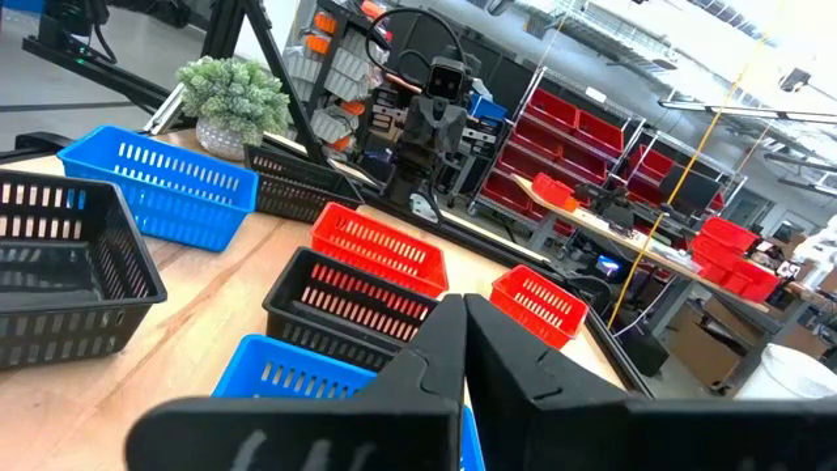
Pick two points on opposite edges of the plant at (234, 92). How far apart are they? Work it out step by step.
Actual size ≈ 10.5 cm
Edge pixels: (219, 126), (250, 61)
Apparent size = √((250 - 219)² + (126 - 61)²) = 72 px
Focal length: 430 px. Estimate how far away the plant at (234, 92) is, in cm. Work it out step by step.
Distance = focal length × actual size / apparent size = 430 × 10.5 / 72 = 62.7 cm
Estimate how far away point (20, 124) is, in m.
2.091
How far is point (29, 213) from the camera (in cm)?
30.3
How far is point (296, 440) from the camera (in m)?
0.036
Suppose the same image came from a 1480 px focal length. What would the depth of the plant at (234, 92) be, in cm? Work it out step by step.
Distance = focal length × actual size / apparent size = 1480 × 10.5 / 72 = 215.8 cm
